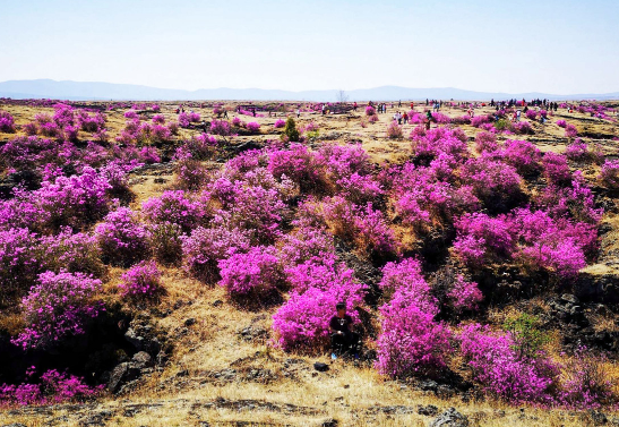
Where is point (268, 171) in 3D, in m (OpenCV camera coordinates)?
(-2.25, -2.43, 22.21)

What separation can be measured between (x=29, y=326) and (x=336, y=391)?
9401 millimetres

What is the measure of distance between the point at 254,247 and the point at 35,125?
24538 mm

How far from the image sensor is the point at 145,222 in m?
17.6

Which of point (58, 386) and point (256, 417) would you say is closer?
point (256, 417)

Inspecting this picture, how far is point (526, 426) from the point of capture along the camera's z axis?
8070 mm

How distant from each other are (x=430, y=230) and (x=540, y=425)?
10.9 metres

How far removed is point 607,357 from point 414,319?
7.29 meters

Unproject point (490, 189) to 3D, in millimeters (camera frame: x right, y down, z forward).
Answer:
(10221, -1345, 20666)

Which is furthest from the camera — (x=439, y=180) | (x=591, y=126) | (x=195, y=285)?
(x=591, y=126)

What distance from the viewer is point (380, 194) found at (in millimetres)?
20579

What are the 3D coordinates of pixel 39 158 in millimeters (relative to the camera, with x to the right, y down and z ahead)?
(-16111, -3368, 24353)

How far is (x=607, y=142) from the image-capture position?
29.3 m

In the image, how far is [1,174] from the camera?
23013 mm

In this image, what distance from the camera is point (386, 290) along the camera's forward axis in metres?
15.3

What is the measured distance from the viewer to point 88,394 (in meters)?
11.0

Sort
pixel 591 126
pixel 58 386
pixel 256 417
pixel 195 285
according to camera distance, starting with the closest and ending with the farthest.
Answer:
pixel 256 417
pixel 58 386
pixel 195 285
pixel 591 126

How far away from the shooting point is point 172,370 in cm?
1180

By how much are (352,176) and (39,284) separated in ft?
45.6

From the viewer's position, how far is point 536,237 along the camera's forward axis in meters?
17.8

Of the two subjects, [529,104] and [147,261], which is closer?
[147,261]

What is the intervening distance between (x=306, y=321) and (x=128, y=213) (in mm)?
9460

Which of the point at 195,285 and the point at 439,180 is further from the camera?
the point at 439,180
